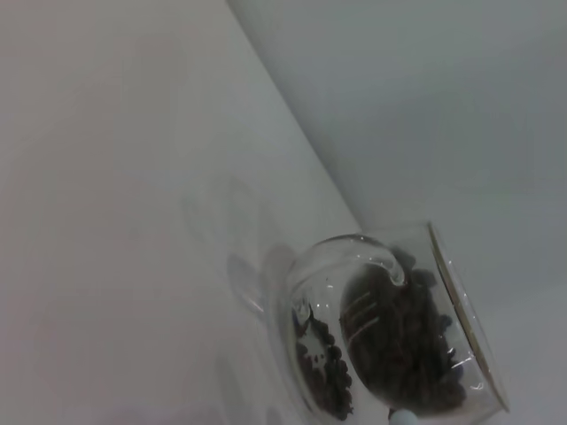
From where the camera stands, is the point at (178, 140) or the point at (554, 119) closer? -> The point at (178, 140).
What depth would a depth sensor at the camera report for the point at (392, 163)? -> 49.1 centimetres.
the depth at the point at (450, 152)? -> 47.9 centimetres.
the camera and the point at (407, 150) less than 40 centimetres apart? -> Nope.
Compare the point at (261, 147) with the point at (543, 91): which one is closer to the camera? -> The point at (261, 147).
